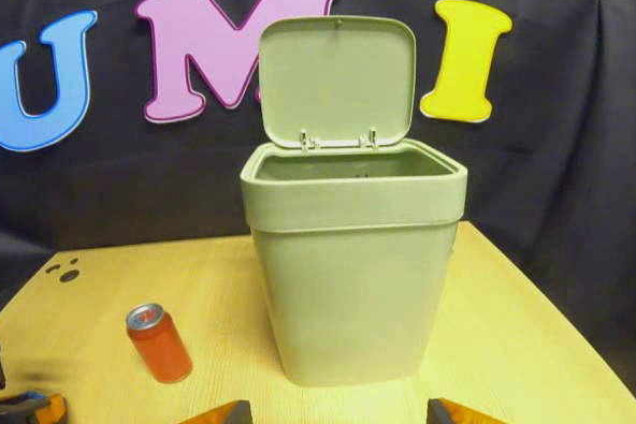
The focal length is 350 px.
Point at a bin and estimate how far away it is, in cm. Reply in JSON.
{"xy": [351, 189], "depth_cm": 25.4}
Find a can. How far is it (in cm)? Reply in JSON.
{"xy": [150, 329], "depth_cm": 35.7}
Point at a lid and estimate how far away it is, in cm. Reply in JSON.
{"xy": [337, 60], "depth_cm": 35.1}
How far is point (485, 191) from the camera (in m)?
0.728
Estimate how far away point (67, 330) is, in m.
0.493
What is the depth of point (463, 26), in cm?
44.2
